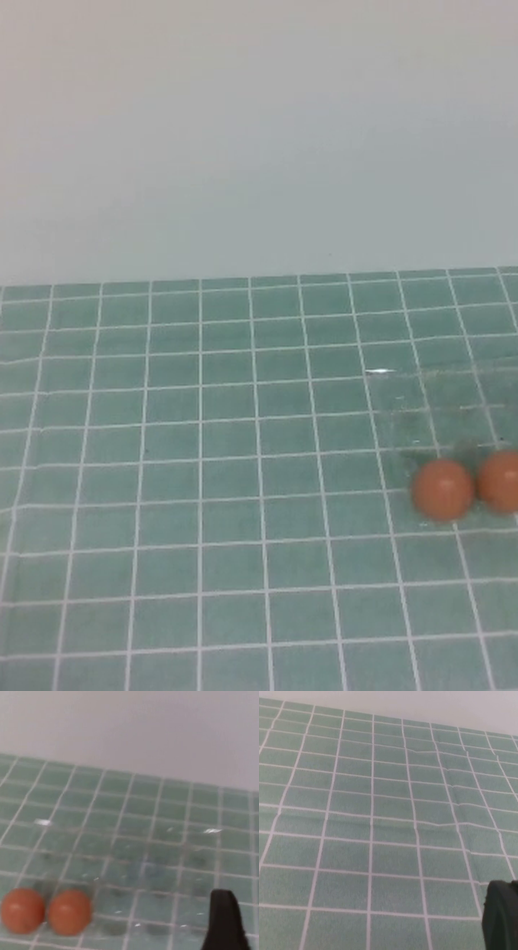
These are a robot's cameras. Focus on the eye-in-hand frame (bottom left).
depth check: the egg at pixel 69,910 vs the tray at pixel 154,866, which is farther tray
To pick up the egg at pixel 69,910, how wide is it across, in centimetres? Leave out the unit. 4.4
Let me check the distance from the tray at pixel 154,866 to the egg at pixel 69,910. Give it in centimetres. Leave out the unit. 12.2
